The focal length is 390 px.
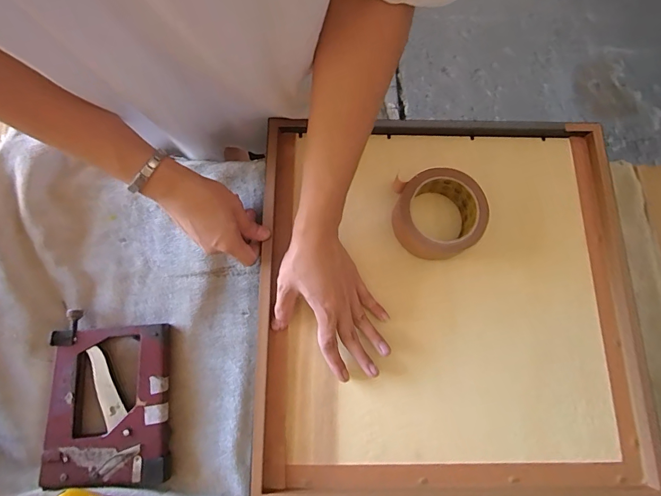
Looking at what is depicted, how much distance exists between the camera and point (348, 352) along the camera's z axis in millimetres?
453

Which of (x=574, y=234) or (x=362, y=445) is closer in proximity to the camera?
(x=362, y=445)

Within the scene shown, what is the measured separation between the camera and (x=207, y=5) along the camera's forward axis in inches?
10.02

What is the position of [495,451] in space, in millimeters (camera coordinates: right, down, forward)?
(181, 223, 444)

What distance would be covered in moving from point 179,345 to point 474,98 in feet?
4.509

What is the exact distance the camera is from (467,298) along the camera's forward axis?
48.9 cm

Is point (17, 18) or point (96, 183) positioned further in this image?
point (96, 183)

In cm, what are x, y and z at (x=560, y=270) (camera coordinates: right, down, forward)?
(28.7, 2.7, 49.2)

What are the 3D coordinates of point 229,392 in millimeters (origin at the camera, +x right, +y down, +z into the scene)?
(-117, 165, 459)

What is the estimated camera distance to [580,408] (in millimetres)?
459

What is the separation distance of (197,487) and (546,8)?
185.7 centimetres

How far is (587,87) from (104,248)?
168.3cm

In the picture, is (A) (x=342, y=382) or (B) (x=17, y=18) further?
(A) (x=342, y=382)

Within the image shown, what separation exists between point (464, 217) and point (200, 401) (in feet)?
1.254

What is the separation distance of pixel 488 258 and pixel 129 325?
44.0 cm

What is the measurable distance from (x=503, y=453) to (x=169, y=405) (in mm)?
375

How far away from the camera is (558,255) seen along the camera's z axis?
49.7 centimetres

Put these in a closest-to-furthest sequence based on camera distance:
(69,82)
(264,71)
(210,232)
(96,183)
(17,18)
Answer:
(17,18)
(69,82)
(264,71)
(210,232)
(96,183)

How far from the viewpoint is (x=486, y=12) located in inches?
59.45

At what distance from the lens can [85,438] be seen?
0.422 metres

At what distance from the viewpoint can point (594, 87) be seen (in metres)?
1.450

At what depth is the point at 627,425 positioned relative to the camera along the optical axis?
46.2 centimetres

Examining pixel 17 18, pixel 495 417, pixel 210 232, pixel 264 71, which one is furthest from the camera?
pixel 495 417
